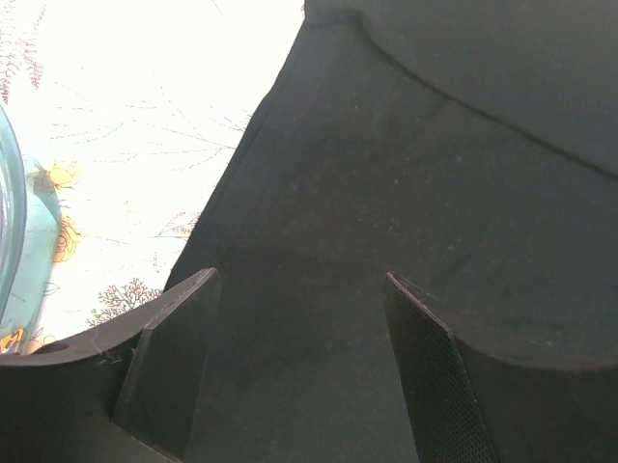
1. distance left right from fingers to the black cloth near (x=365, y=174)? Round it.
right: 0.04 metres
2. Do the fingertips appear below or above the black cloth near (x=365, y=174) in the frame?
below
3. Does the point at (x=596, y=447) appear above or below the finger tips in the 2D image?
below
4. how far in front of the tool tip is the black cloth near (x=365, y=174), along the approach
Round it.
0.09 metres
